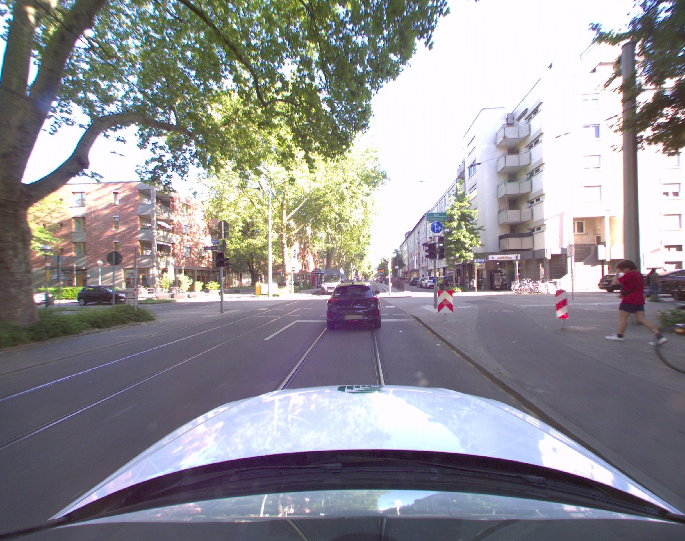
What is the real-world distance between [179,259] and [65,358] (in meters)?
36.6

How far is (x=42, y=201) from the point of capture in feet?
26.5

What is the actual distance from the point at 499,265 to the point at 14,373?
34684mm

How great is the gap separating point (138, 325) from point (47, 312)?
2458mm

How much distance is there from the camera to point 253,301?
21847 millimetres

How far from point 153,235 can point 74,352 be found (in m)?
32.7

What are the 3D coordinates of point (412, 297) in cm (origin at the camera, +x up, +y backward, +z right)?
(-201, -2048, 523)

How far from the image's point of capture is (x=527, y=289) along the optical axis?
844 inches

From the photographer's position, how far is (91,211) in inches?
1404

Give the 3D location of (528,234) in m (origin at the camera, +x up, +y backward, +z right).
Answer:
(3.37, -26.39, 17.99)

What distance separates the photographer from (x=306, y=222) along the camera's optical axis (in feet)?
103

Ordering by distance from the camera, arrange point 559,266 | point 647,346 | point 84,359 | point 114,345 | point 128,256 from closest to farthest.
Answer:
point 647,346, point 84,359, point 114,345, point 559,266, point 128,256

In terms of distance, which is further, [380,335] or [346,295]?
[346,295]

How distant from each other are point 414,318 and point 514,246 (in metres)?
21.7

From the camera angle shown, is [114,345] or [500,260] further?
[500,260]

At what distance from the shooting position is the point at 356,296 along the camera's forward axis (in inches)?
322

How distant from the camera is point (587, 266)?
2393cm

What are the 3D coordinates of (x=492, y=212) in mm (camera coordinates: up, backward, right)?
(5887, -28653, 15678)

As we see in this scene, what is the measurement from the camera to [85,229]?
35.7 metres

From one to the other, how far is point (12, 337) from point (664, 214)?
132 feet

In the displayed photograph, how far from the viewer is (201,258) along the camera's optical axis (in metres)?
44.6

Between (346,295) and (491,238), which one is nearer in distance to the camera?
(346,295)

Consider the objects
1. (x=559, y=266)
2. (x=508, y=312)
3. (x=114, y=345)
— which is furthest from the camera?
(x=559, y=266)
